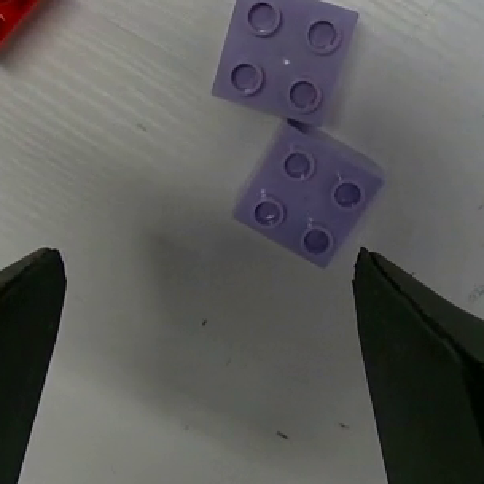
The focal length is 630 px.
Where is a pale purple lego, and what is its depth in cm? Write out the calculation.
Location: (288, 40)
Endpoints: (227, 37), (341, 71)
Size in pixels = sqrt((341 - 227)**2 + (71 - 37)**2) = 119 px
Physical size ~ 3.1 cm
Depth = focal length * physical size / size in pixels = 630 * 3.1 / 119 = 16.4 cm
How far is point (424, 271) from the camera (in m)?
0.20
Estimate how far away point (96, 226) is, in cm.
20.4
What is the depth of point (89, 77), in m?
0.19
